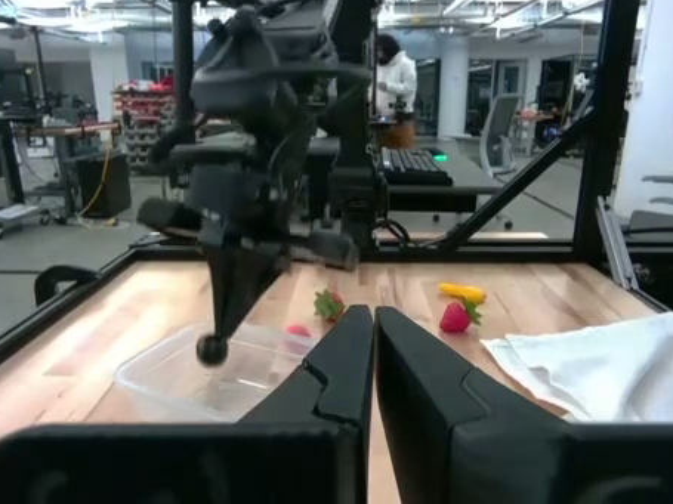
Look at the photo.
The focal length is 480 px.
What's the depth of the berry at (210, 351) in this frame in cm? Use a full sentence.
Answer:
From the lens, the berry at (210, 351) is about 41.9 cm away.
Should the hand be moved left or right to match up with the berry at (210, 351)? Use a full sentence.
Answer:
From the hand's current position, the berry at (210, 351) is to the left.
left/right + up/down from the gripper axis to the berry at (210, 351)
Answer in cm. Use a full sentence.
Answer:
To line the gripper up with the berry at (210, 351) in its own frame, it should move 11.5 cm to the left and 17.7 cm down.
